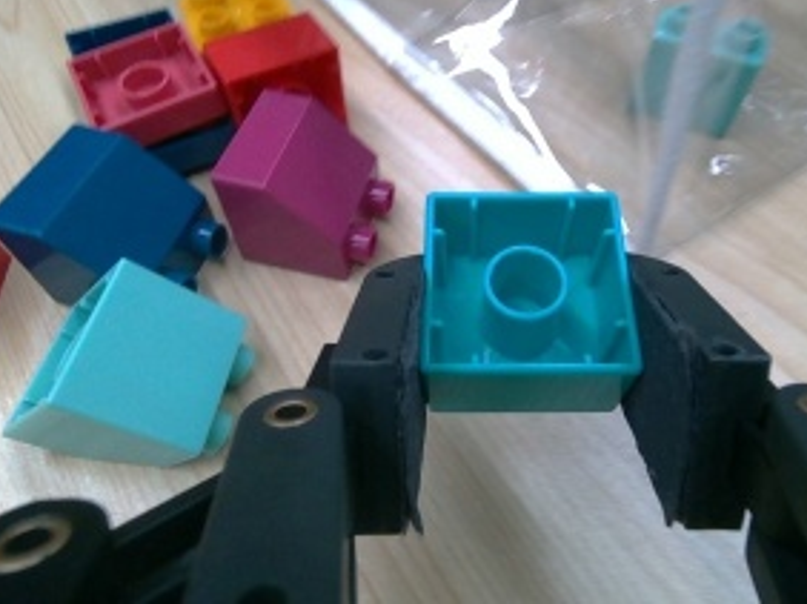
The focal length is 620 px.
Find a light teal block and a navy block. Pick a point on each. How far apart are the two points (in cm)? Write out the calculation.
Light teal block: pixel (135, 370), depth ≈ 11.4 cm
Navy block: pixel (93, 210), depth ≈ 13.4 cm
Offset across the image ≈ 3.7 cm
Depth offset = 13.4 - 11.4 = 2.0 cm
Distance = √(offset across the image² + depth offset²) = √(3.7² + 2.0²) = 4.2 cm
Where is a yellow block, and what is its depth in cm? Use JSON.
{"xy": [230, 1], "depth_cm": 19.5}
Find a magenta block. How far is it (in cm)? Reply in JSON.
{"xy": [296, 184], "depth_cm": 14.3}
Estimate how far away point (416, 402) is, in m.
0.08
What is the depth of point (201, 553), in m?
0.05
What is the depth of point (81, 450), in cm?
12.2
